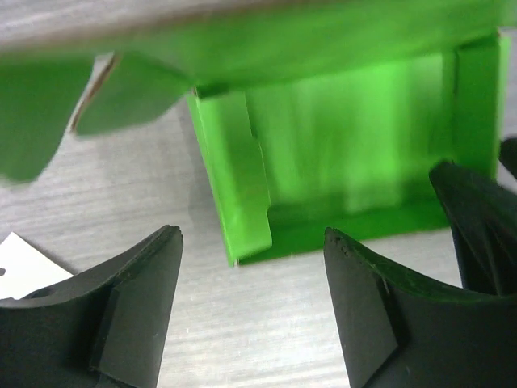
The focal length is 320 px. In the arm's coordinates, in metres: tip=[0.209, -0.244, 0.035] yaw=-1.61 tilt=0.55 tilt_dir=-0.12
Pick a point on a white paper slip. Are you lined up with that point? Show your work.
White paper slip: at (27, 271)
Going straight down, the gripper lands at: (252, 234)
Gap right in the image: about -0.124 m
Gap up in the image: about -0.031 m
Image right, in the arm's axes = (cos(yaw), sin(yaw)) = (cos(-1.61), sin(-1.61)) = (-0.039, -0.999)
Image up, in the arm's axes = (-sin(yaw), cos(yaw)) = (0.999, -0.039)
Move = gap right * image right + gap up * image up = -0.124 * (-0.039, -0.999) + (-0.031) * (0.999, -0.039) = (-0.026, 0.125) m
Target = tip + move = (0.209, -0.244) + (-0.026, 0.125) = (0.183, -0.119) m
Length of the move = sqrt((-0.026)^2 + 0.125^2) = 0.128 m
Lined up (within 0.02 m)? 0.128 >= 0.02, so no
